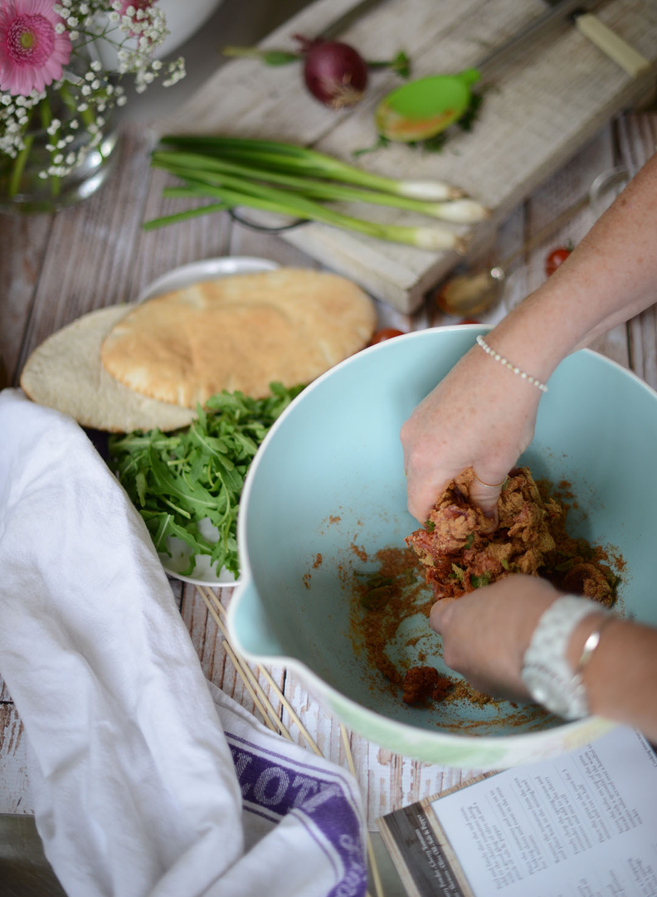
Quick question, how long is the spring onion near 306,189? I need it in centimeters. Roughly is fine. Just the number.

31

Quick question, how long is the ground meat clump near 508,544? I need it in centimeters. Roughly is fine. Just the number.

14

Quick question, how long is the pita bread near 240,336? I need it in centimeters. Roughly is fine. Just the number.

24

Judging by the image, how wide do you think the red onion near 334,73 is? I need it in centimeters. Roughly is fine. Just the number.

8

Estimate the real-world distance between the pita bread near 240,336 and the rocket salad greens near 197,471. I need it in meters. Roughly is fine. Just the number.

0.15

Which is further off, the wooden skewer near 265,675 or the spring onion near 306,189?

spring onion

